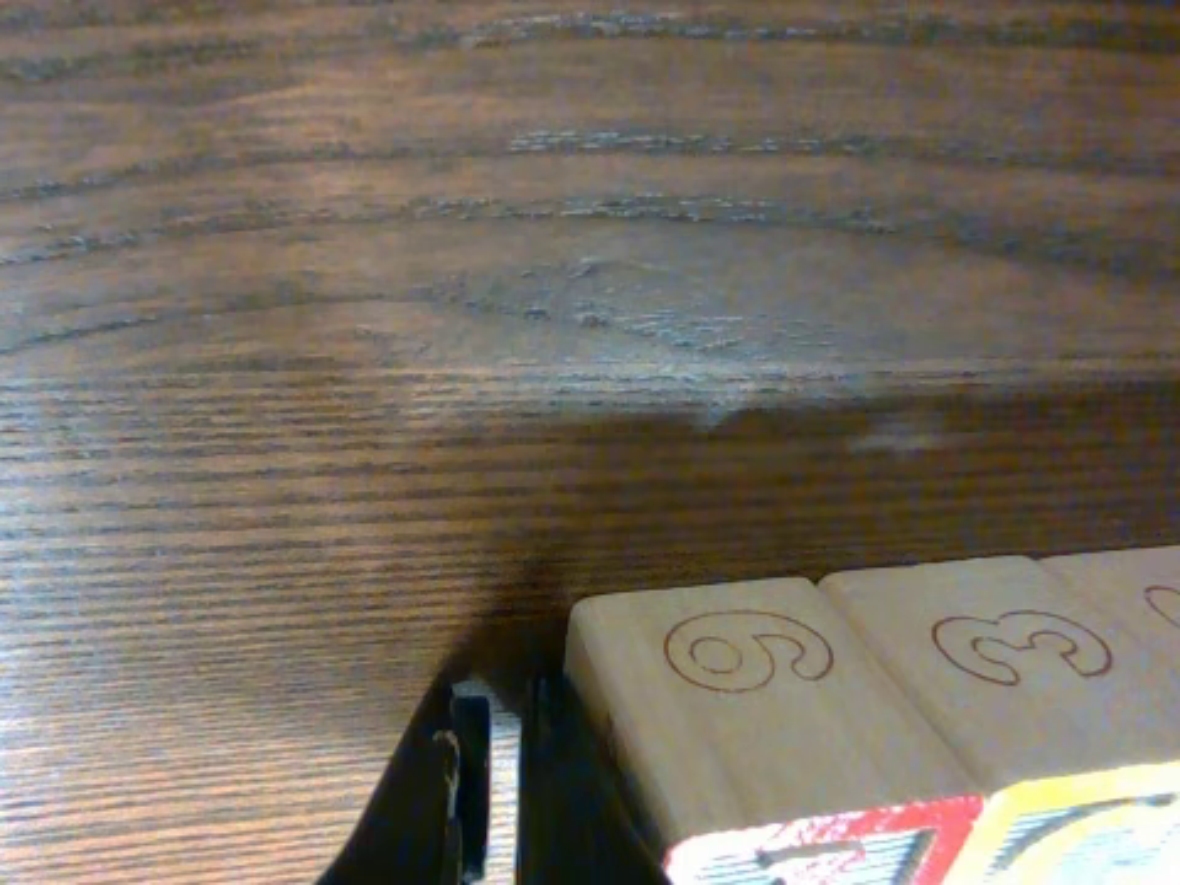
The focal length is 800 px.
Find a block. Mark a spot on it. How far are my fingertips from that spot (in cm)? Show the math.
Where the fingertips would meet: pixel (467, 726), depth ≈ 9.5 cm
Block: pixel (797, 782), depth ≈ 7.1 cm
Forward = object depth − fingertip depth = 7.1 − 9.5 = -2.4 cm
Right of the fingertips ≈ 3.0 cm
Down from the fingertips ≈ -0.3 cm
Straight-line distance = √(forward² + right² + down²) = √((-2.4)² + 3.0² + (-0.3)²) = 3.9 cm
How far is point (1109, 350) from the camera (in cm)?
8.6
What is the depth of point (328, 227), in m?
0.066
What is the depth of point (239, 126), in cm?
6.2
